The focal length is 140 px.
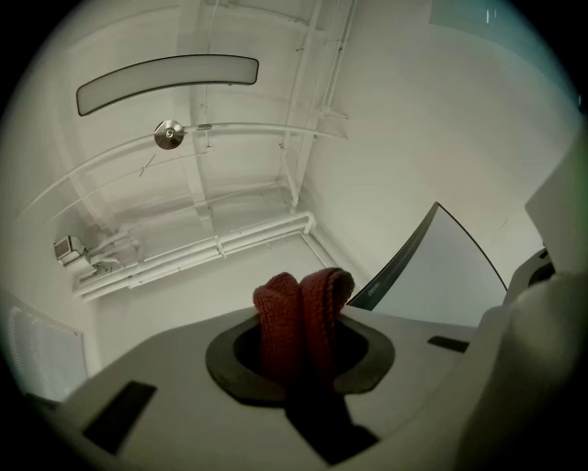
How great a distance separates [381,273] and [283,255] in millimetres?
1839

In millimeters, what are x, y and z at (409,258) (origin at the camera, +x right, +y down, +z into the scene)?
(172, 38, 174)

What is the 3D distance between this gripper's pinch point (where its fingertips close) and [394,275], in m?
0.124

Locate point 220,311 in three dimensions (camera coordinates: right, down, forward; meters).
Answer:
(-0.821, 0.856, 1.312)

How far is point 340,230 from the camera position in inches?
84.24

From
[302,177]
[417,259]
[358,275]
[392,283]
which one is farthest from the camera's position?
[302,177]

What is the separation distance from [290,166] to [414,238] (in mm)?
2158

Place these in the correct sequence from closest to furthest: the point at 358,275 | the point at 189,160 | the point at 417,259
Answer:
the point at 417,259 → the point at 189,160 → the point at 358,275

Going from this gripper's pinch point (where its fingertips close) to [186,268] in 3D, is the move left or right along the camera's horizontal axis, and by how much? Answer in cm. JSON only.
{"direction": "left", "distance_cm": 122.4}

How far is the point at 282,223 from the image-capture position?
6.031ft

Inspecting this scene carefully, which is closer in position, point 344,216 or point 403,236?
point 403,236

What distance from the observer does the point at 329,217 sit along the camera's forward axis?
2260 millimetres

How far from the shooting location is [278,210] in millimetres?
2375

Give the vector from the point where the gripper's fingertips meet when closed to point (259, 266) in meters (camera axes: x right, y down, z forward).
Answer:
(-0.479, 0.373, 1.657)

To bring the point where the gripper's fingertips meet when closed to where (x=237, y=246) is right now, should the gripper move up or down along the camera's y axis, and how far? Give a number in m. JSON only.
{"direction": "down", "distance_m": 0.101}

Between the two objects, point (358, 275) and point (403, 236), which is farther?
point (358, 275)

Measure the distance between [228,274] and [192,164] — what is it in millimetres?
1381

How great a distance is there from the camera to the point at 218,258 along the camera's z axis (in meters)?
1.689

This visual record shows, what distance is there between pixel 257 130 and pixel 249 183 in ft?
2.630

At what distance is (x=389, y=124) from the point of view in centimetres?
105.2

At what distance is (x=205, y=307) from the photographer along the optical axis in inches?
50.72

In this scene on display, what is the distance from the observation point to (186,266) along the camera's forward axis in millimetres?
1280

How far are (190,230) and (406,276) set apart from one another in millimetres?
2412

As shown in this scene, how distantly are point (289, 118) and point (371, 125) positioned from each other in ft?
3.255

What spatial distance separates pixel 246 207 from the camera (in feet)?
7.476

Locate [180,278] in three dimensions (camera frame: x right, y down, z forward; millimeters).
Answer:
(-1431, 554, 1401)

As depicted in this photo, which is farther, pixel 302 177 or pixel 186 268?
pixel 302 177
